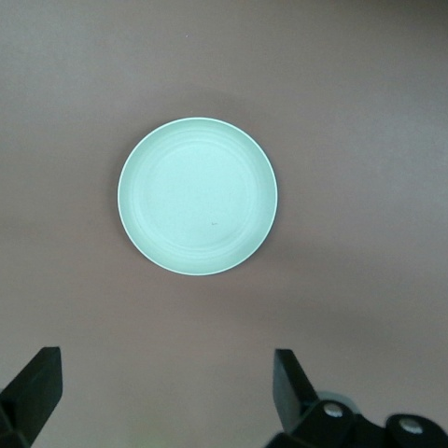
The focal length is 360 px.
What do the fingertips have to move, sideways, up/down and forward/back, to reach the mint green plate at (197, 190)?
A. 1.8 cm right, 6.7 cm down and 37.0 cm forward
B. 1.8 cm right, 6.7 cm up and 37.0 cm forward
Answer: B.
